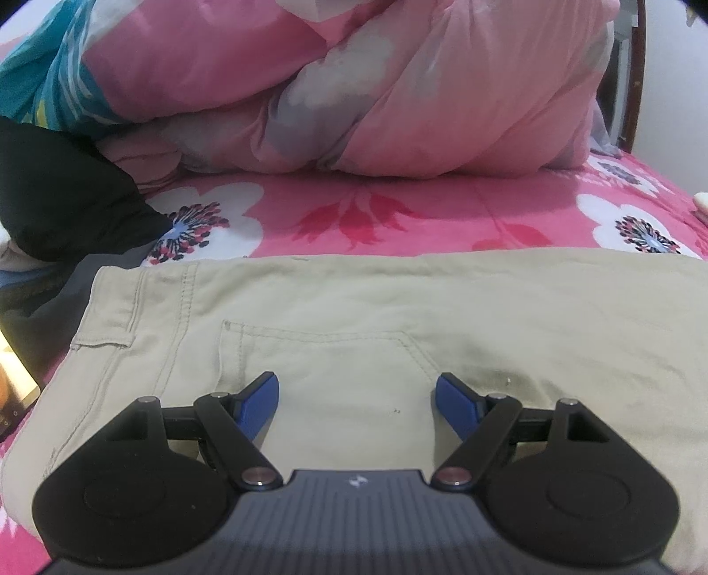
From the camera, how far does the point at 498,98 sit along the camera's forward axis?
0.843ft

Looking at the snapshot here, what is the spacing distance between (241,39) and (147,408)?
0.320 m

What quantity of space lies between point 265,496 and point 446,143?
1.134 ft

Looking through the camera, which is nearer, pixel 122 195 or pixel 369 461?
pixel 369 461

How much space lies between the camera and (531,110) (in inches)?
11.34

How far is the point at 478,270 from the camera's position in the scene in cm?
23.5

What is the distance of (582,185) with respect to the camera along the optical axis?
42.2 centimetres

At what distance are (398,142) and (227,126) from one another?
0.210 metres

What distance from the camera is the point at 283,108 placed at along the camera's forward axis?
0.965 ft

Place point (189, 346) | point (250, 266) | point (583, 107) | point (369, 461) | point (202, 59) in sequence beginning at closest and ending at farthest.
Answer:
point (369, 461), point (189, 346), point (250, 266), point (202, 59), point (583, 107)

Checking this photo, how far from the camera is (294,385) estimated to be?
5.90 inches

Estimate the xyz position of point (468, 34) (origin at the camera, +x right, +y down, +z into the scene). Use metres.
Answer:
(0.098, -0.231, 0.202)

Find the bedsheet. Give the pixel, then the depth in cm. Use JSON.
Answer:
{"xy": [443, 212], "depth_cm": 33.5}

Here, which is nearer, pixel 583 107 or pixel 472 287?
pixel 472 287

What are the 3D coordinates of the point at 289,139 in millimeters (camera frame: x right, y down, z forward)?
(-72, -175, 321)

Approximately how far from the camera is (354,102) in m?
0.274

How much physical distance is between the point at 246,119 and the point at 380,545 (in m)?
0.406

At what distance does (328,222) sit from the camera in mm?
320
